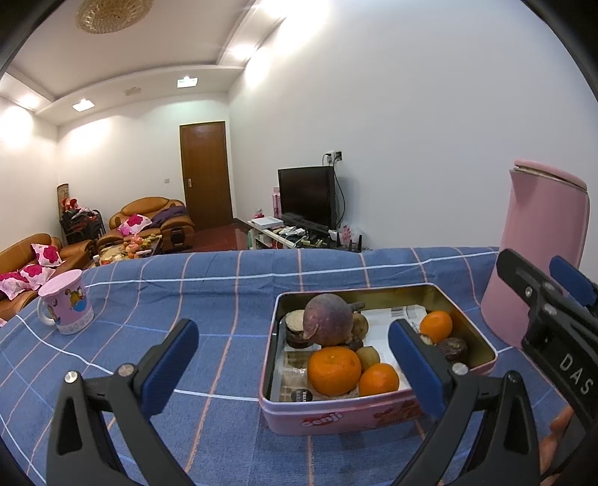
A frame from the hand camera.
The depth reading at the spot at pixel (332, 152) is 157 cm.
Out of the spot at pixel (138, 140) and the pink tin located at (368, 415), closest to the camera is the pink tin located at (368, 415).
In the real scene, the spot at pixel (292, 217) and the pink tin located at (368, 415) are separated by 193 cm, point to point.
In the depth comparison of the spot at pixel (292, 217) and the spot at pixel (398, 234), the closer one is the spot at pixel (398, 234).
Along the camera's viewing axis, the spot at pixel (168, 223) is 286 cm out.
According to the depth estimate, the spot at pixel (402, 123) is 100 cm from the camera.
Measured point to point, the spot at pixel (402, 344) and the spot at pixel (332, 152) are 170 cm apart.
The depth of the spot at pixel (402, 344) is 9 cm.
